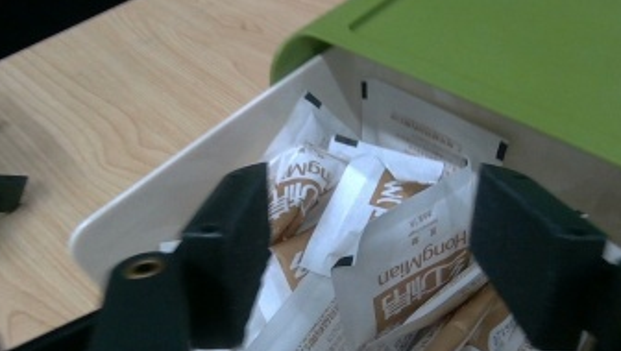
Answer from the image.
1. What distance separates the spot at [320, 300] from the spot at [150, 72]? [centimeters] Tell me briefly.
It's about 29.7 cm.
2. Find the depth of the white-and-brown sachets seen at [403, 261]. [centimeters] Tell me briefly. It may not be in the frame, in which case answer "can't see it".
It's about 11.9 cm away.
